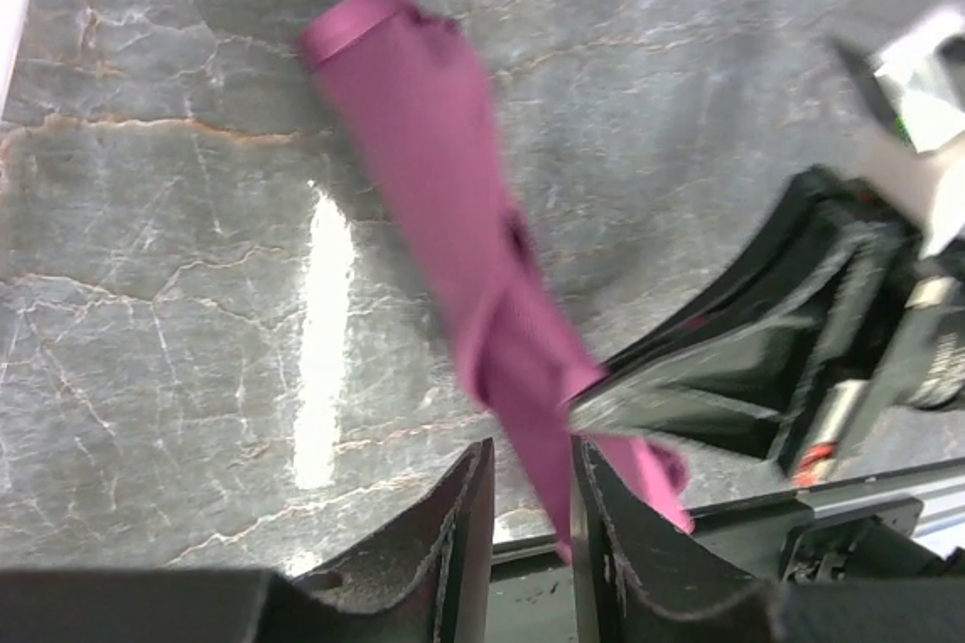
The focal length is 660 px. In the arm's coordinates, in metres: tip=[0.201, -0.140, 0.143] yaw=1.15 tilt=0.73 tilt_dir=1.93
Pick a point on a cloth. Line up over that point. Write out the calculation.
Cloth: pixel (398, 70)
Spot straight below the gripper: (344, 308)
Gap right in the image ≈ 0.017 m
Gap up in the image ≈ 0.084 m
Image right, in the arm's axes = (cos(yaw), sin(yaw)) = (cos(1.15), sin(1.15)) = (0.408, 0.913)
Image up, in the arm's axes = (-sin(yaw), cos(yaw)) = (-0.913, 0.408)
Move = gap right × image right + gap up × image up = 0.017 × (0.408, 0.913) + 0.084 × (-0.913, 0.408) = (-0.070, 0.050) m
New position = tip + move = (0.201, -0.140) + (-0.070, 0.050) = (0.131, -0.090) m
Length of the move = √((-0.070)² + 0.050²) = 0.086 m
Lined up before moving (within 0.02 m)? 0.086 ≥ 0.02, so no
